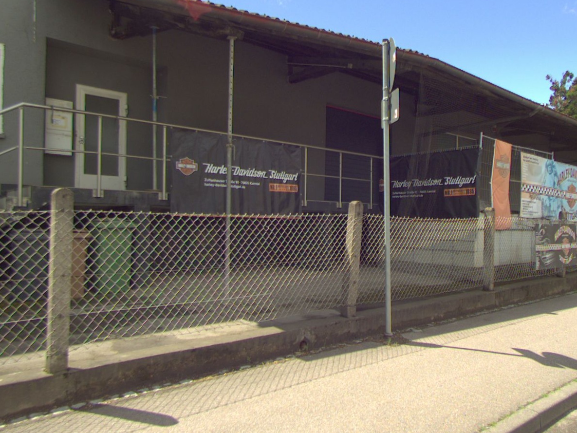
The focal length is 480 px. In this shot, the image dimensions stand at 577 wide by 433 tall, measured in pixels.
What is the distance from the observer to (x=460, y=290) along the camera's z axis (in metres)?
7.98

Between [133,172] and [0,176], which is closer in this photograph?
[0,176]

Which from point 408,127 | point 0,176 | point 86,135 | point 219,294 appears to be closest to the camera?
point 219,294

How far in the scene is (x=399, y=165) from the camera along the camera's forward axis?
10.7 metres

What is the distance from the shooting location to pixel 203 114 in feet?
33.3

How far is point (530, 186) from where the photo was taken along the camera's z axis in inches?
415

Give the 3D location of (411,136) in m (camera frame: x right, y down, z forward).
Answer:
(3.76, -2.33, 14.54)

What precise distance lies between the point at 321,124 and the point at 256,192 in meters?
3.99

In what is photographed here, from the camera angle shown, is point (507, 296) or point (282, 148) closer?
point (507, 296)

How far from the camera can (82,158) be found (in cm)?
1058

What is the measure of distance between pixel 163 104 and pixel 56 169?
2333 millimetres

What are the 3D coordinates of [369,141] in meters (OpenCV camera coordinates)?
(2.33, -2.09, 13.81)

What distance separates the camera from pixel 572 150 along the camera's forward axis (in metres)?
22.4

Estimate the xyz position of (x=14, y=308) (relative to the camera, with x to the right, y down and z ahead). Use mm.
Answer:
(-3335, 1078, 6085)

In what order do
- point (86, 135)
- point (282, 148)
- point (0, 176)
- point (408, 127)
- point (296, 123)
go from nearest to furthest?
point (0, 176) → point (282, 148) → point (86, 135) → point (296, 123) → point (408, 127)

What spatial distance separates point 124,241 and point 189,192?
1338mm

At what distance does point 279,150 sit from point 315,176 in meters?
2.94

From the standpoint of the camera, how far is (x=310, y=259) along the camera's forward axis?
34.2 feet

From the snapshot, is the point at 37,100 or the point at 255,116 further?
the point at 255,116

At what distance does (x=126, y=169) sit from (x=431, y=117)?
9.75 meters

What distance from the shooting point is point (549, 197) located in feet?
36.5

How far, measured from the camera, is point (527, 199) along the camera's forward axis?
10.5m

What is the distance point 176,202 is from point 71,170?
2.46 m
